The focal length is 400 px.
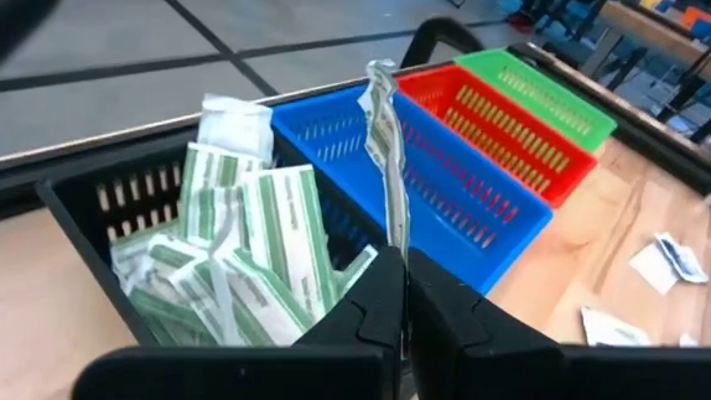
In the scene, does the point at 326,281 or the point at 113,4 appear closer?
the point at 326,281

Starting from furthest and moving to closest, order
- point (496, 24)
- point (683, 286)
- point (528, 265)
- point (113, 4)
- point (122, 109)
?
point (496, 24)
point (113, 4)
point (122, 109)
point (683, 286)
point (528, 265)

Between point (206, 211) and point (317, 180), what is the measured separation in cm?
5.7

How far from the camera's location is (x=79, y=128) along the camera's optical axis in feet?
4.65

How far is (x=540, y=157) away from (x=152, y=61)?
75.05 inches

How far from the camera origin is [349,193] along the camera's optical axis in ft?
0.66

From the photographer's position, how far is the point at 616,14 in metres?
1.46

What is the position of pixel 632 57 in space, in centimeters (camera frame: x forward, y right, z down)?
(235.9, 167.7, -86.3)

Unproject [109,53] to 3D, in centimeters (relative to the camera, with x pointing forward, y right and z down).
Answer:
(176.3, -107.5, -64.0)

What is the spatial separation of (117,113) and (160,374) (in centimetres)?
176.0

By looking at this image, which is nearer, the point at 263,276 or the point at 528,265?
the point at 263,276

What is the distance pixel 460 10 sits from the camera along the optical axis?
3698 millimetres

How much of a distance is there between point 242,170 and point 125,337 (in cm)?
9.1

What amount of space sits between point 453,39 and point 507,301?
0.37 metres

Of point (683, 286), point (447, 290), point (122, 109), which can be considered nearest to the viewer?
point (447, 290)

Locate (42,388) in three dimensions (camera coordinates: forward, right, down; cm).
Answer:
(15.5, -11.9, 7.2)

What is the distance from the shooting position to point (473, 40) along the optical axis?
493 mm

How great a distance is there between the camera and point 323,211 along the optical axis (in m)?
0.21

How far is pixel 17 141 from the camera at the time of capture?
129.6 centimetres

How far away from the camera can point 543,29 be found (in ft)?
11.70

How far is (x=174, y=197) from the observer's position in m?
0.20

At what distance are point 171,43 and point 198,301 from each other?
83.94 inches

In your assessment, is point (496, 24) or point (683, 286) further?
point (496, 24)
